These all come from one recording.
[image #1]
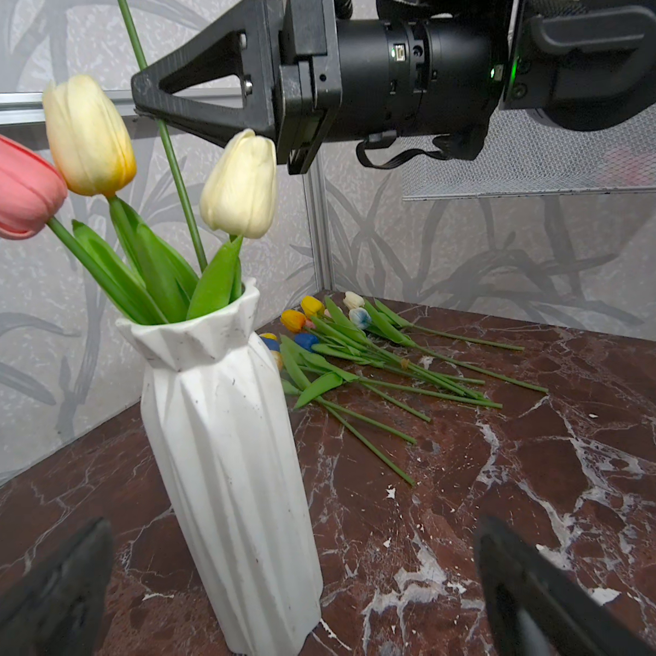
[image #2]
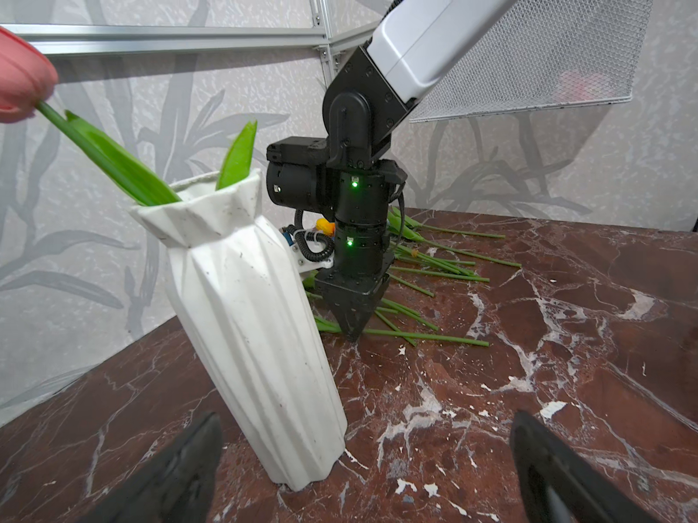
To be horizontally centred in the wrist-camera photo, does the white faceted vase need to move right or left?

right

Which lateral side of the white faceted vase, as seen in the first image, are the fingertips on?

right

